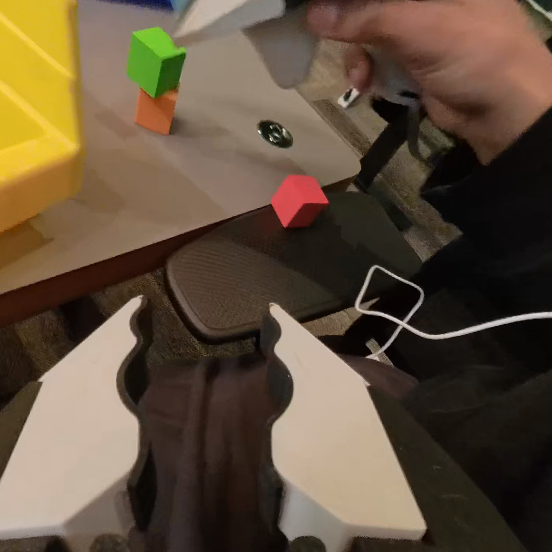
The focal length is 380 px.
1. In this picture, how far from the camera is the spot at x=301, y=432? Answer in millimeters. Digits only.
78
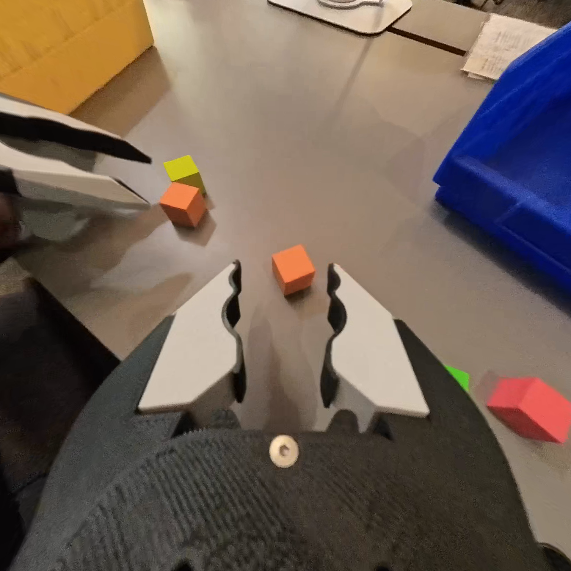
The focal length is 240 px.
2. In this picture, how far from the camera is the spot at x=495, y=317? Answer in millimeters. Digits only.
190
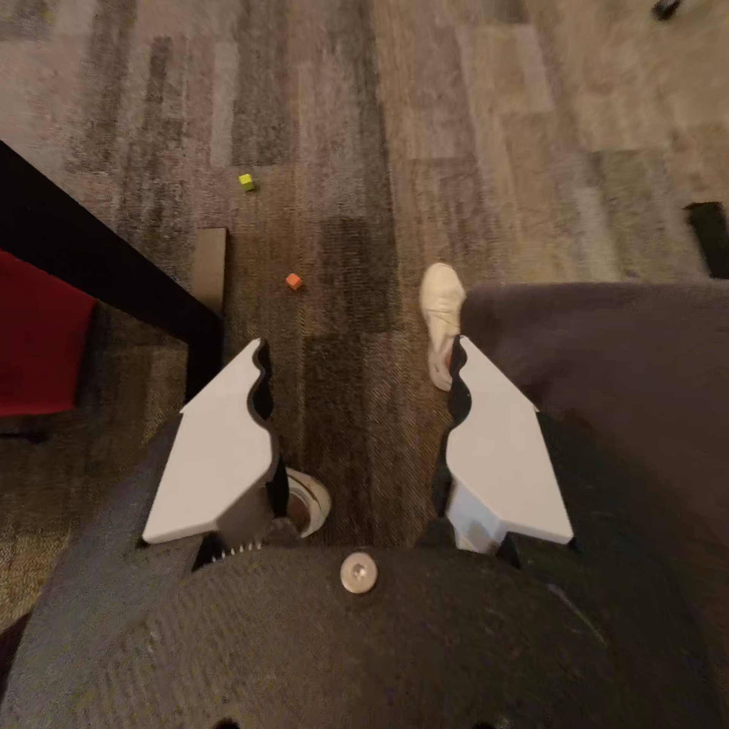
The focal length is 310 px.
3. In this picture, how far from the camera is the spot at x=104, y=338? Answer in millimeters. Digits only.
741
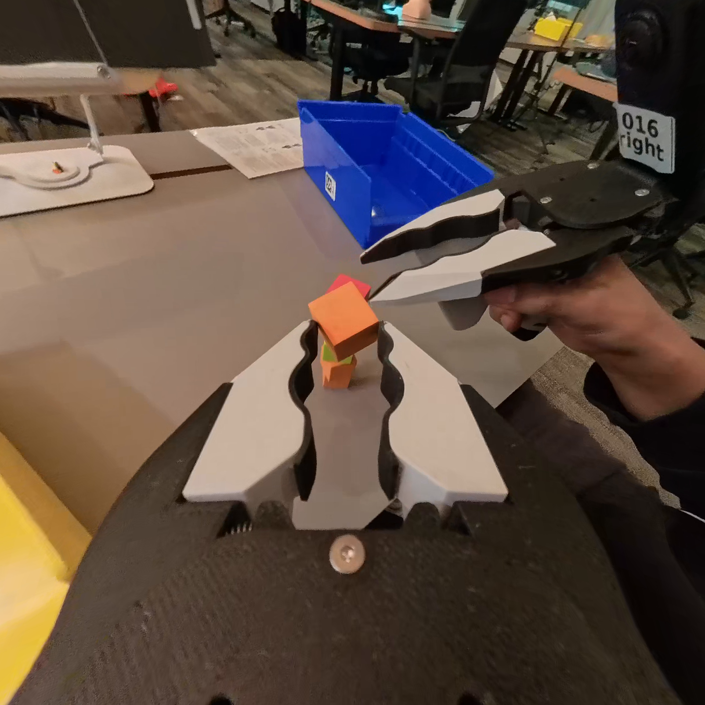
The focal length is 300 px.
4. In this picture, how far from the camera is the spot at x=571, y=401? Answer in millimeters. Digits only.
1180
